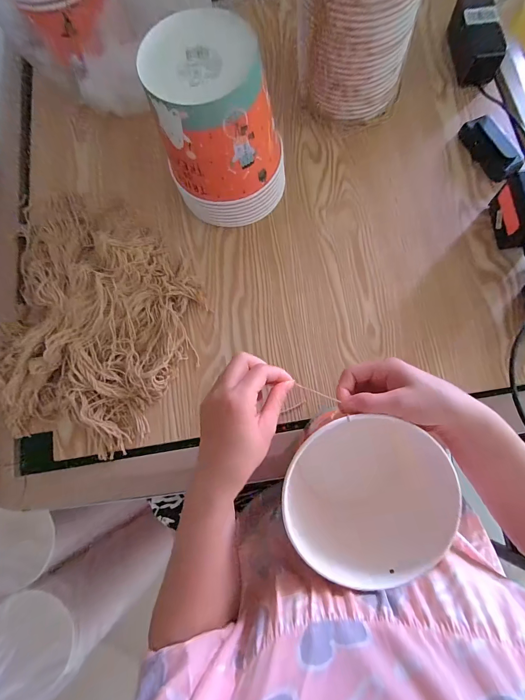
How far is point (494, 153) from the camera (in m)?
0.48
